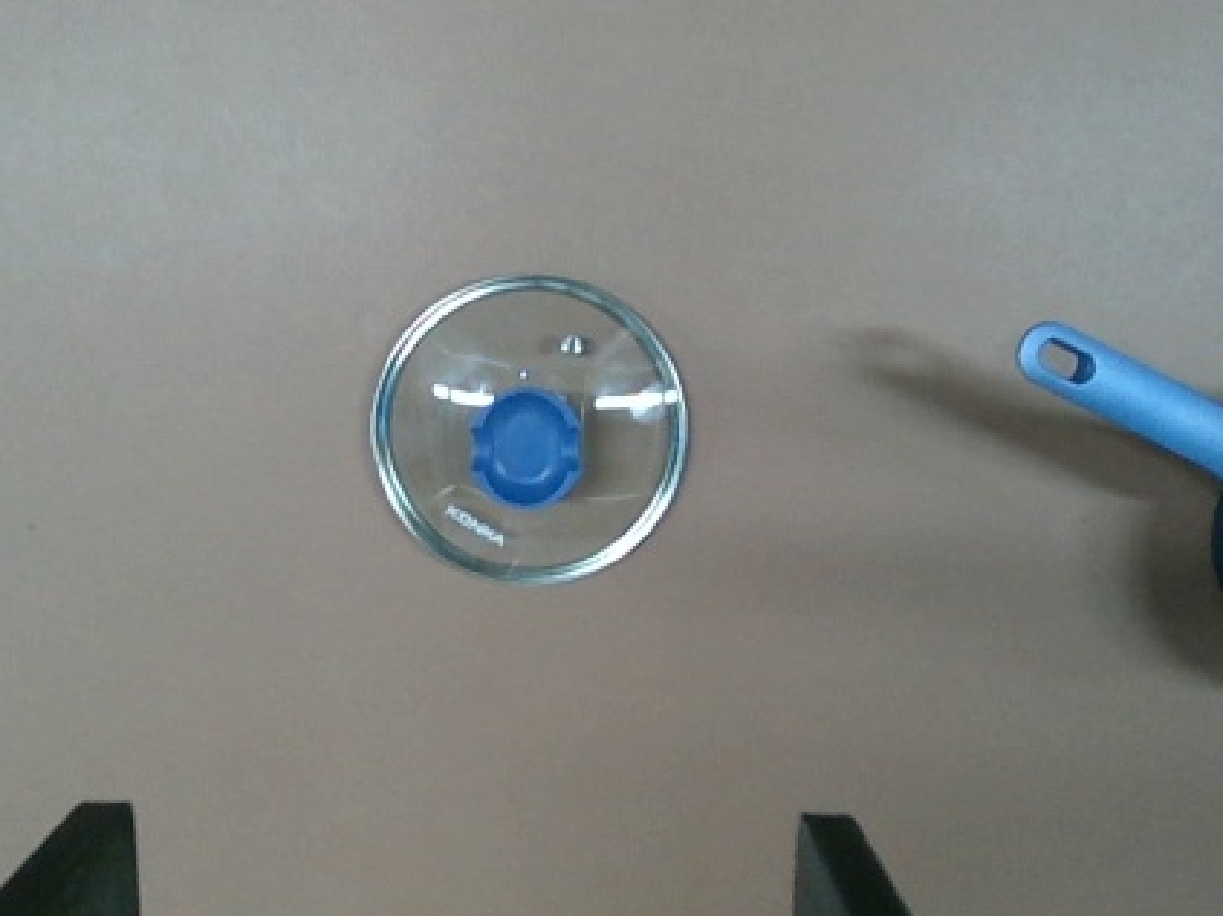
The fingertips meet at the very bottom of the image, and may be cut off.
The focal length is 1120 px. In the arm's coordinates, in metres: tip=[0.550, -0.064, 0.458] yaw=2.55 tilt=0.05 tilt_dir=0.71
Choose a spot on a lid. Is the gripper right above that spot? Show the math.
Lid: pixel (533, 420)
Spot straight below the gripper: (528, 469)
Gap right in the image: about 0.003 m
Gap up in the image: about 0.025 m
Image right, in the arm's axes = (cos(yaw), sin(yaw)) = (cos(2.55), sin(2.55)) = (-0.830, 0.558)
Image up, in the arm's axes = (-sin(yaw), cos(yaw)) = (-0.558, -0.830)
Move = gap right * image right + gap up * image up = 0.003 * (-0.830, 0.558) + 0.025 * (-0.558, -0.830) = (-0.016, -0.019) m
Goal = tip + move = (0.550, -0.064) + (-0.016, -0.019) = (0.534, -0.083) m
Distance to move = sqrt((-0.016)^2 + (-0.019)^2) = 0.025 m
Lined up (within 0.02 m)? 0.025 >= 0.02, so no
